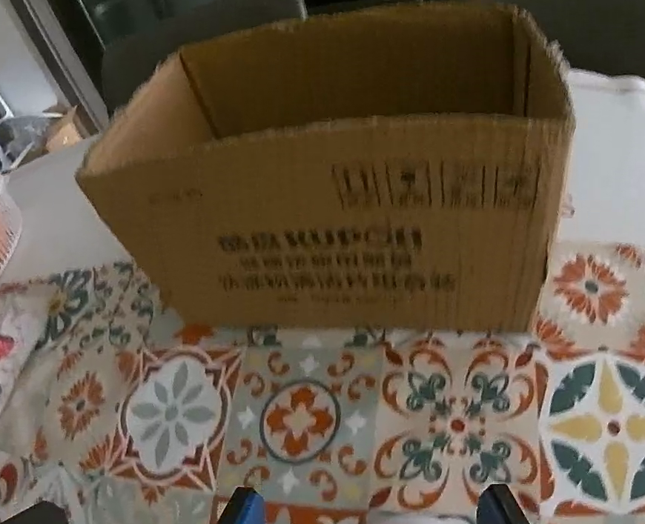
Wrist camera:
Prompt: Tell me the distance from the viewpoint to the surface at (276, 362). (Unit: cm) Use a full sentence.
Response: From the viewpoint of this photo, the surface at (276, 362) is 28.4cm away.

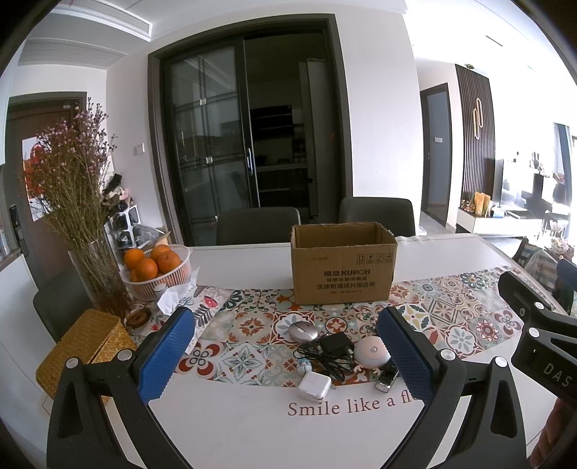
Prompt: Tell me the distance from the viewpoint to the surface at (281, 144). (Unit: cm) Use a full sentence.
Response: From the viewpoint of this photo, the surface at (281, 144) is 309.9cm away.

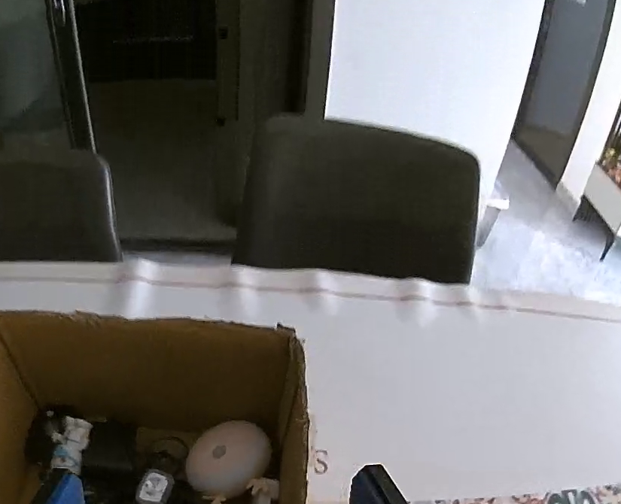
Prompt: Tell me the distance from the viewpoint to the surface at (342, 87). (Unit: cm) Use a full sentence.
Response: From the viewpoint of this photo, the surface at (342, 87) is 125.2cm away.

